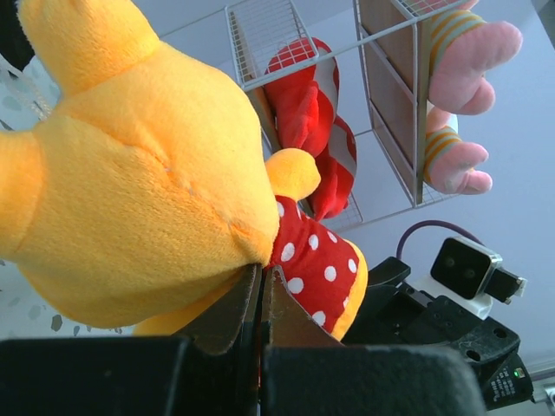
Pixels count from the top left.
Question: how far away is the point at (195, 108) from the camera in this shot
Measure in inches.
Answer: 4 inches.

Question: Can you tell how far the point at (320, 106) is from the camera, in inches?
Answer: 15 inches.

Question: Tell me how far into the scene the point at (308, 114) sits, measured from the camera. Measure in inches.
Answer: 13 inches.

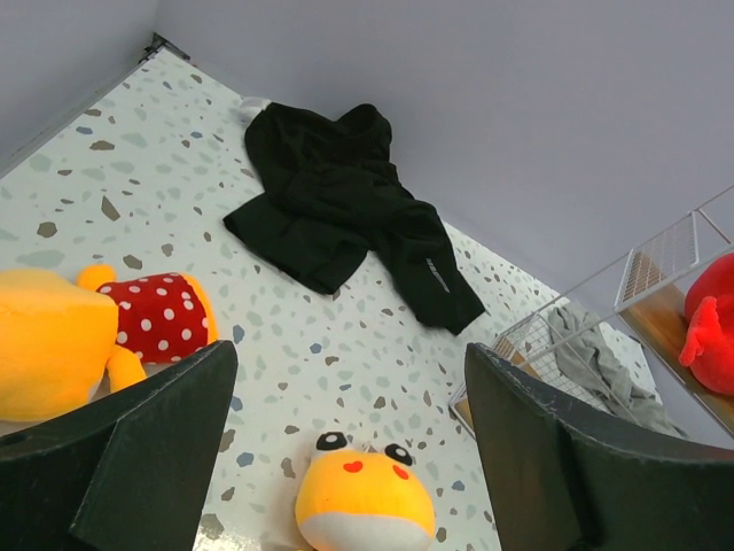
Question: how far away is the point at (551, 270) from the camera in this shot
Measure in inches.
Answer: 35 inches.

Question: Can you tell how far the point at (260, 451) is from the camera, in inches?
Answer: 16 inches.

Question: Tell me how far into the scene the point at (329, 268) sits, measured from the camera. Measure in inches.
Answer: 22 inches.

